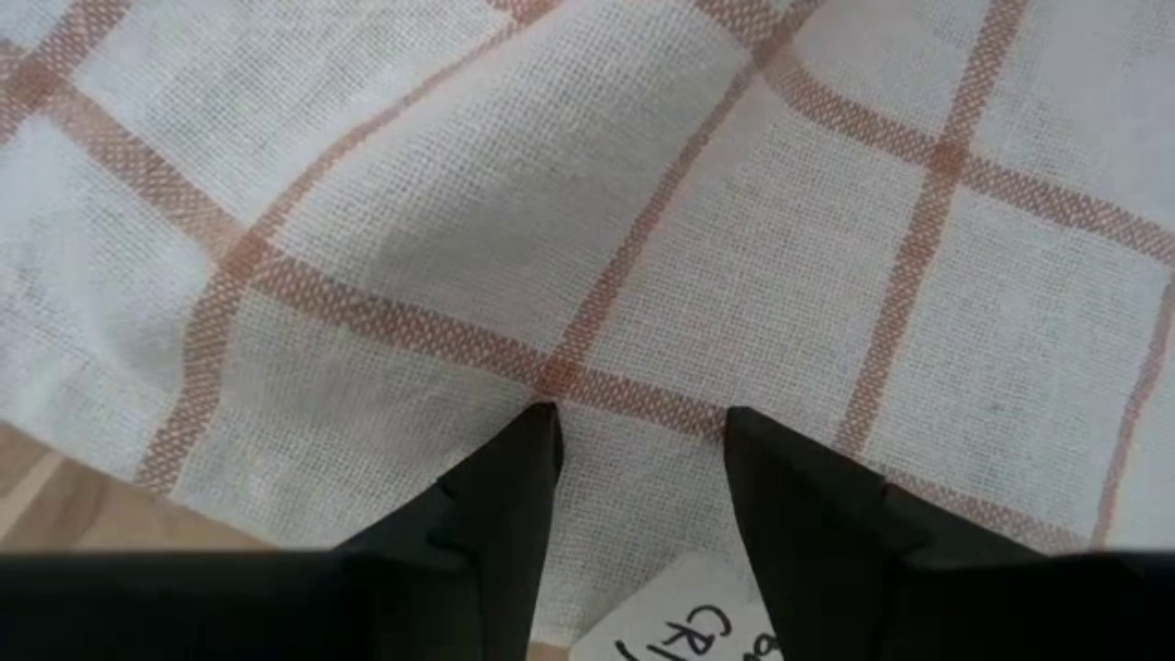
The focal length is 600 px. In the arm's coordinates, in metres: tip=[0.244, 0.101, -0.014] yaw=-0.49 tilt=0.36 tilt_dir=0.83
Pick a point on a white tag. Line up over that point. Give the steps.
White tag: at (671, 623)
Going straight down, the gripper lands at: (646, 440)
Error right in the picture ~ 0.005 m
Error up in the picture ~ -0.036 m
Picture right, in the arm's axes = (cos(yaw), sin(yaw)) = (cos(-0.49), sin(-0.49)) = (0.882, -0.471)
Picture up, in the arm's axes = (-sin(yaw), cos(yaw)) = (0.471, 0.882)
Move = error right * picture right + error up * picture up = 0.005 * (0.882, -0.471) + (-0.036) * (0.471, 0.882) = (-0.013, -0.034) m
Target = tip + move = (0.244, 0.101) + (-0.013, -0.034) = (0.231, 0.067) m
Length of the move = sqrt((-0.013)**2 + (-0.034)**2) = 0.036 m
Already lined up (within 0.02 m)? 0.036 >= 0.02, so no
